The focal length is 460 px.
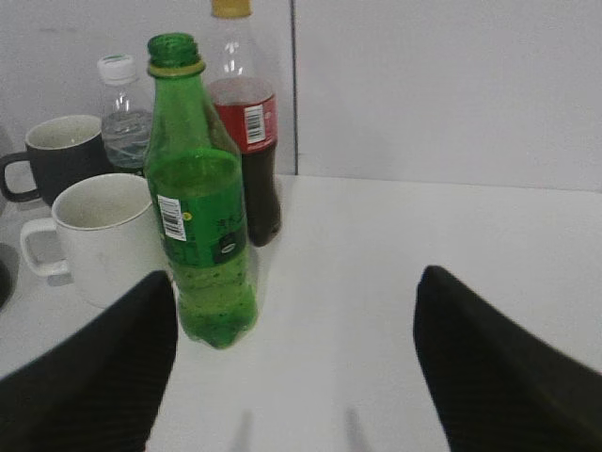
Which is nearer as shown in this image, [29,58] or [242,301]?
[242,301]

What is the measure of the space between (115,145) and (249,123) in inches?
5.54

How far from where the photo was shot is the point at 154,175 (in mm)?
265

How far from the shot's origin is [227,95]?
0.369m

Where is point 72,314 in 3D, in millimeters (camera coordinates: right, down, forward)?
(-184, 85, 372)

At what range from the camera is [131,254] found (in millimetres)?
356

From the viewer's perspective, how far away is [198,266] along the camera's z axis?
0.971 ft

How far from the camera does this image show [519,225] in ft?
1.500

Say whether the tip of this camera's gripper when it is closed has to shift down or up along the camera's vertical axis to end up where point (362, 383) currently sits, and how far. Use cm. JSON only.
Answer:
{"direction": "down", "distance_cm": 9.5}

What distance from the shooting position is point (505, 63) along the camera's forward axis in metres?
0.447

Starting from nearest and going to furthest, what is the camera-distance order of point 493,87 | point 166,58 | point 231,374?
point 166,58 < point 231,374 < point 493,87

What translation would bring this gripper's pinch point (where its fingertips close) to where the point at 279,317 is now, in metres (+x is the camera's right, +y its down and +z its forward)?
(-0.017, 0.061, 0.247)

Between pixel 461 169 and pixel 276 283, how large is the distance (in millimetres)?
258

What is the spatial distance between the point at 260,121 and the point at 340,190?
168 millimetres

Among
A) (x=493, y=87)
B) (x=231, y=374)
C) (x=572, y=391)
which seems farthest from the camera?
(x=493, y=87)

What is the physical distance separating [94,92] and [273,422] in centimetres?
42.1

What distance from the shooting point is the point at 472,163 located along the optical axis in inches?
20.19

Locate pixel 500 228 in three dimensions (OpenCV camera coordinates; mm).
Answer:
(193, 19, 454)

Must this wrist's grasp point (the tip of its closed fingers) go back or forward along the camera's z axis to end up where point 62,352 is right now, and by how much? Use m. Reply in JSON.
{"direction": "back", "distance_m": 0.039}

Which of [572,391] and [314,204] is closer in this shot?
[572,391]

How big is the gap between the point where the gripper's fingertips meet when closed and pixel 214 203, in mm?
163

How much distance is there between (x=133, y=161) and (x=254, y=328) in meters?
0.190

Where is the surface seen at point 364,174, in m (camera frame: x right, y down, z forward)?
(0.072, -0.040, 0.540)

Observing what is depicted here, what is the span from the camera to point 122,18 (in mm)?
475

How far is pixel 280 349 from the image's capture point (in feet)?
1.127

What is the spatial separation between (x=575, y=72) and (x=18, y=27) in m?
0.570

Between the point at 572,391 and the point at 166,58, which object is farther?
the point at 166,58
